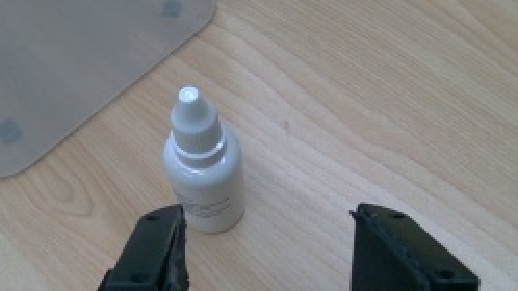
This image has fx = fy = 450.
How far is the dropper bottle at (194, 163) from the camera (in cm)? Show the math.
Actual size ≈ 2.9 cm
Edge pixels: (169, 176), (238, 142)
Size in pixels = √((238 − 169)² + (176 − 142)²) = 77 px
Distance = focal length × actual size / size in pixels = 450 × 2.9 / 77 = 16.9 cm
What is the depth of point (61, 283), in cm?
20.6
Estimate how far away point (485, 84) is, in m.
0.239
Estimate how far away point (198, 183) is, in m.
0.170
